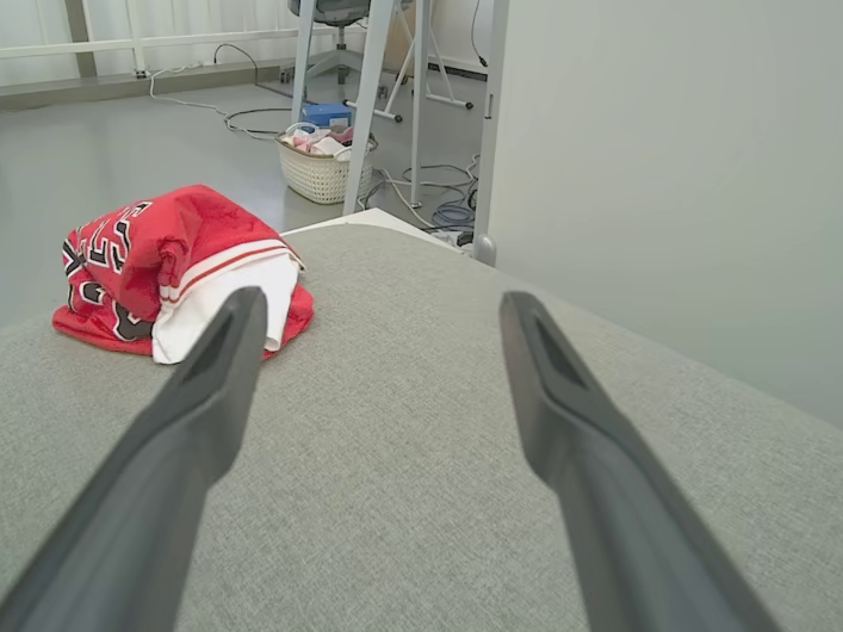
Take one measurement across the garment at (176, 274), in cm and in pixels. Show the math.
Real span ≈ 17.9 cm
Opposite edges: (69, 286), (299, 262)
Span in the image = √((299 − 69)² + (286 − 262)²) = 231 px
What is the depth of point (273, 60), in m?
3.168
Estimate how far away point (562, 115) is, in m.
0.719
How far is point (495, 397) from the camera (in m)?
0.378
